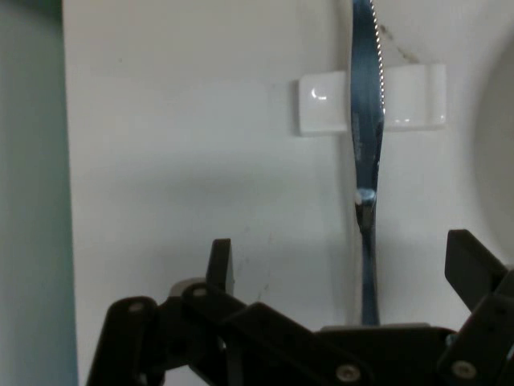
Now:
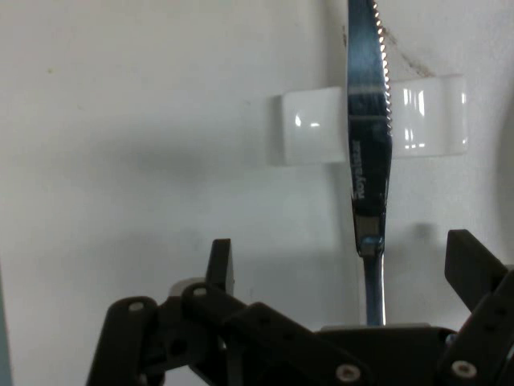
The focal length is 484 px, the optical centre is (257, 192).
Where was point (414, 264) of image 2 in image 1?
[403, 218]
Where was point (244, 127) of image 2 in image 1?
[269, 105]
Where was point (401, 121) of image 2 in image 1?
[392, 99]
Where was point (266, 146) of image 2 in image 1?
[286, 121]
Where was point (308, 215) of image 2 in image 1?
[319, 176]
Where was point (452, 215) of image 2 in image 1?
[435, 178]
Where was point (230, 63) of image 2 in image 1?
[260, 54]
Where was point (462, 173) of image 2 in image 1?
[444, 143]
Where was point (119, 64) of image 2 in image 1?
[173, 55]
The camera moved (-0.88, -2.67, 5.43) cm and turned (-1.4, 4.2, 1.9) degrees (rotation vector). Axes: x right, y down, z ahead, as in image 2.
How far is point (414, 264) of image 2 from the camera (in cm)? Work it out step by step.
In image 1: (403, 218)
Lens distortion: small
With the camera's turn undone = (403, 218) rotated by (1.4, -4.2, -1.9) degrees = (366, 202)
Parallax in y = 202 - 264 = -62 px
Pixels from centre = 202 - 192 = 10 px
Depth = (focal length × move down - pixels from centre × move ahead) / parallax = (484 × (-2.67) - 10 × 5.43) / (-62) = (-1292.28 - 54.3) / (-62) = -1346.58 / (-62) = 21.7 cm
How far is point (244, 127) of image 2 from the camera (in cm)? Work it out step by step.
In image 1: (269, 105)
Lens distortion: small
With the camera's turn undone = (269, 105) rotated by (1.4, -4.2, -1.9) degrees = (230, 93)
Parallax in y = 93 - 127 = -34 px
Pixels from centre = 93 - 192 = -99 px
Depth = (focal length × move down - pixels from centre × move ahead) / parallax = (484 × (-2.67) - (-99) × 5.43) / (-34) = (-1292.28 - (-537.57)) / (-34) = -754.71 / (-34) = 22.2 cm
